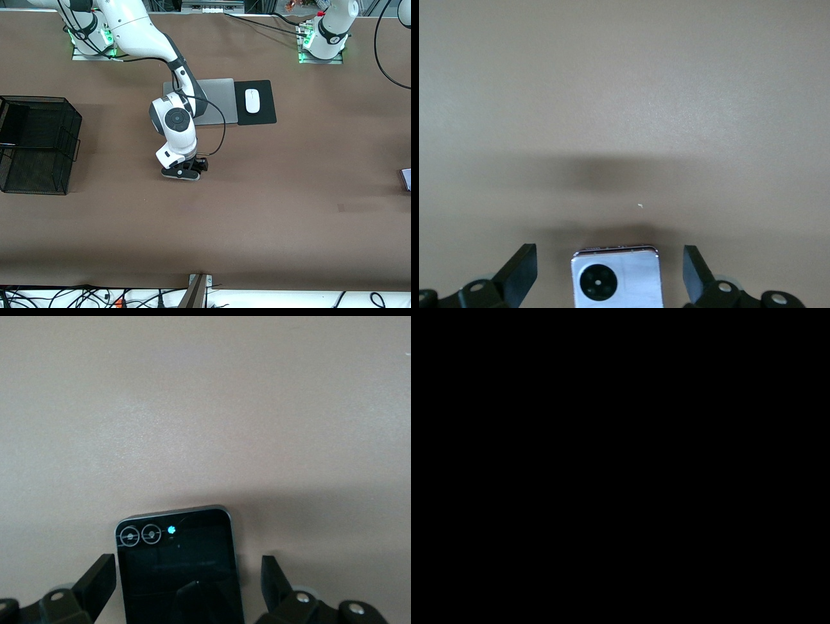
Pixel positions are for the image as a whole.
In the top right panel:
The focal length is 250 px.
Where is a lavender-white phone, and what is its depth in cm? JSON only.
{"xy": [616, 279], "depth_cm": 20.4}
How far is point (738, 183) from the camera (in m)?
0.212
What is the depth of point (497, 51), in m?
0.213
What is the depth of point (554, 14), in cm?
21.0
